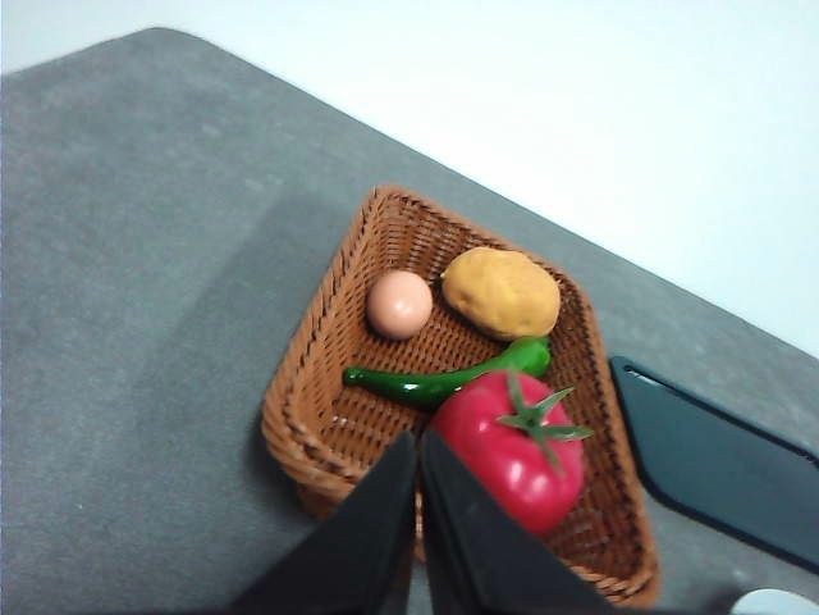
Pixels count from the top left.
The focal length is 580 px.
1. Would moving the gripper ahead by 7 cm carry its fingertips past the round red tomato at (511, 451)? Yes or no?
No.
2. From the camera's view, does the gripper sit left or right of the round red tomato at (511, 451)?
Left.
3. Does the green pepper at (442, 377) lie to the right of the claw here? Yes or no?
Yes.
